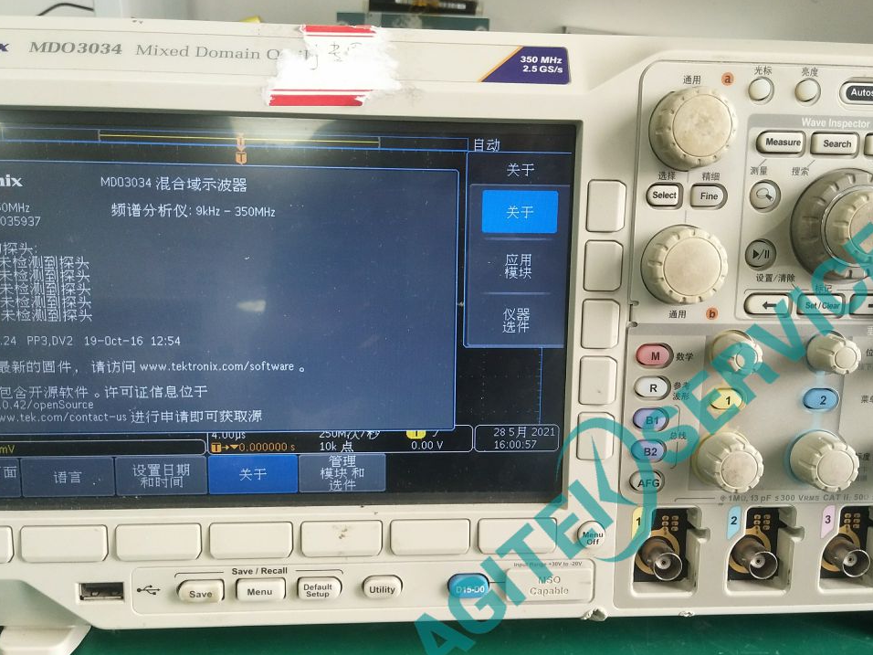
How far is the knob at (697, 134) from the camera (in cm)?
24.2
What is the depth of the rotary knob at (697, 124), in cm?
24.2
